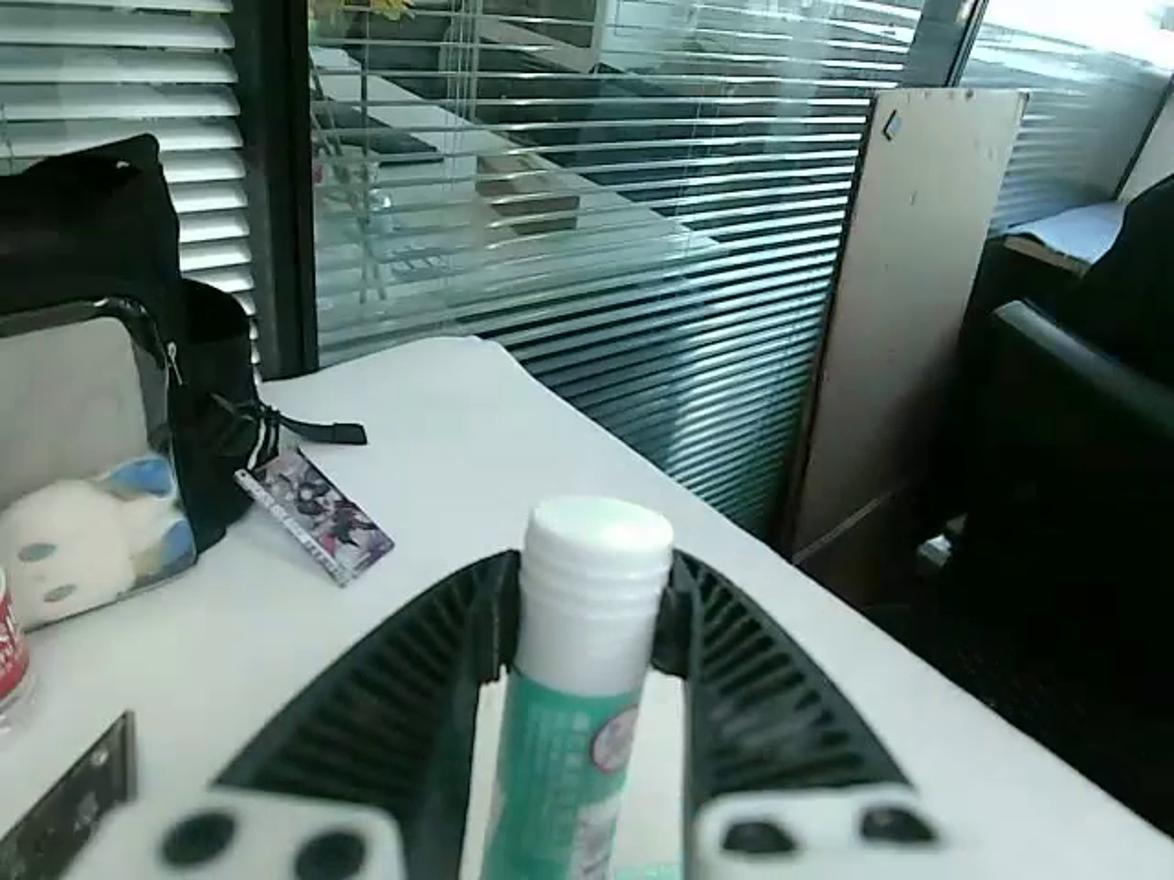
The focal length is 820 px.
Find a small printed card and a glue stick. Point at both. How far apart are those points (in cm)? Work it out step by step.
Small printed card: pixel (327, 523), depth ~ 53.3 cm
Glue stick: pixel (597, 554), depth ~ 12.0 cm
Difference across the image ~ 18.2 cm
Depth difference = 53.3 - 12.0 = 41.3 cm
Distance = sqrt(difference across the image**2 + depth difference**2) = sqrt(18.2**2 + 41.3**2) = 45.1 cm
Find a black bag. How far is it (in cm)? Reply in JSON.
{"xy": [87, 219], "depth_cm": 41.4}
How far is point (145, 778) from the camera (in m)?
0.396
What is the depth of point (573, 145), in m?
0.821
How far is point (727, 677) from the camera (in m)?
0.100
